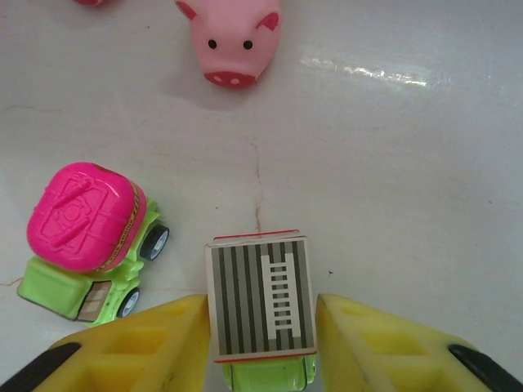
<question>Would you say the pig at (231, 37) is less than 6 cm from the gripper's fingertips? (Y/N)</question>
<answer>N</answer>
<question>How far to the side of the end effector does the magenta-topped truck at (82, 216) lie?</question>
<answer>Laterally, the magenta-topped truck at (82, 216) lies away from the gripper tips by 0.048 m to the left.</answer>
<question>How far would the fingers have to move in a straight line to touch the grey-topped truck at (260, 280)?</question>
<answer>The straight-line distance between the gripper tips and the grey-topped truck at (260, 280) is 0.019 m.</answer>
